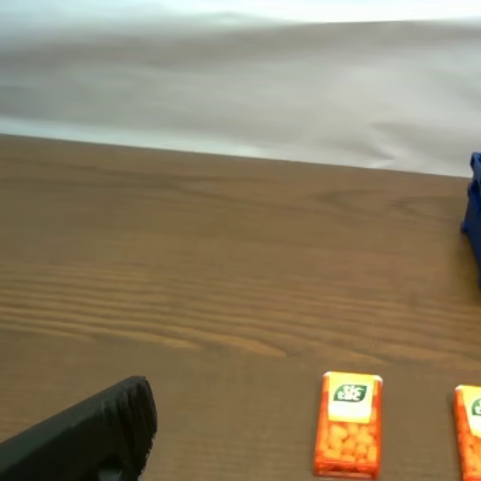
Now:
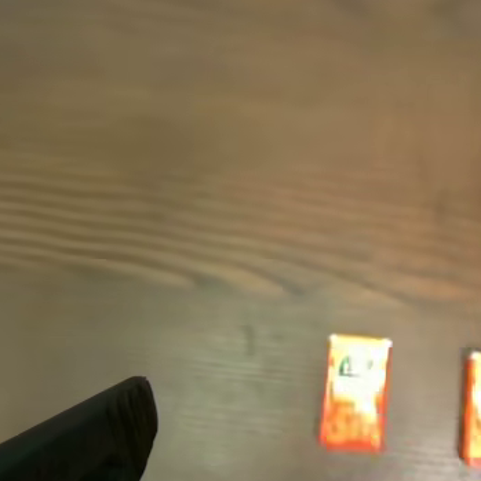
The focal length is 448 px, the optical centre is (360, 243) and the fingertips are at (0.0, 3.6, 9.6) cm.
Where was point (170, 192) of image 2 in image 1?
[188, 290]
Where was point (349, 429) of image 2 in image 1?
[344, 447]
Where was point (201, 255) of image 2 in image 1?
[212, 329]
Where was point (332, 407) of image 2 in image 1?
[328, 427]
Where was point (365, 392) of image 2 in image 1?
[360, 414]
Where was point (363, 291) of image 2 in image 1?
[354, 354]
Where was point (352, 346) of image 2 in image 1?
[345, 378]
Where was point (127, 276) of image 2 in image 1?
[144, 342]
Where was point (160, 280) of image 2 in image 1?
[173, 345]
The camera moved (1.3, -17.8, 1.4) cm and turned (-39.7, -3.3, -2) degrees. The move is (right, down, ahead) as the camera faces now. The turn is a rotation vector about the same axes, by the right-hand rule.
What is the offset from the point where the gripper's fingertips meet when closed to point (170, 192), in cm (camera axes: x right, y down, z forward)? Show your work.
In image 1: (188, 290)
Lens distortion: small
Without the rotation = (188, 290) rotated by (39.7, 3.3, 2) degrees = (192, -60)
Disparity in y = -60 - 192 = -252 px
Pixels from centre = -60 - 243 = -303 px
Depth = (focal length * move down - pixels from centre * move ahead) / disparity = (448 * (-17.8) - (-303) * 1.4) / (-252) = (-7974.4 - (-424.2)) / (-252) = -7550.2 / (-252) = 30.0 cm
Right of the camera = (x - centre x) * depth / focal length = (170 - 360) * 30.0 / 448 = -12.7 cm
Down from the camera = (y - centre y) * depth / focal length = (192 - 243) * 30.0 / 448 = -3.4 cm
Offset = (right, down, depth) - fingertips = (-12.7, -3.4, 30.0) - (0.0, 3.6, 9.6) = (-12.7, -7.0, 20.4) cm
Between the fingers? no
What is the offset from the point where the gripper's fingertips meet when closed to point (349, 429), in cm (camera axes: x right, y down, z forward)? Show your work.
In image 1: (344, 447)
Lens distortion: small
Without the rotation = (344, 447) rotated by (39.7, 3.3, 2) degrees = (370, 121)
Disparity in y = 121 - 429 = -308 px
Pixels from centre = 121 - 243 = -122 px
Depth = (focal length * move down - pixels from centre * move ahead) / disparity = (448 * (-17.8) - (-122) * 1.4) / (-308) = (-7974.4 - (-170.8)) / (-308) = -7803.6 / (-308) = 25.3 cm
Right of the camera = (x - centre x) * depth / focal length = (349 - 360) * 25.3 / 448 = -0.6 cm
Down from the camera = (y - centre y) * depth / focal length = (429 - 243) * 25.3 / 448 = 10.5 cm
Offset = (right, down, depth) - fingertips = (-0.6, 10.5, 25.3) - (0.0, 3.6, 9.6) = (-0.6, 6.9, 15.7) cm
Between the fingers? no
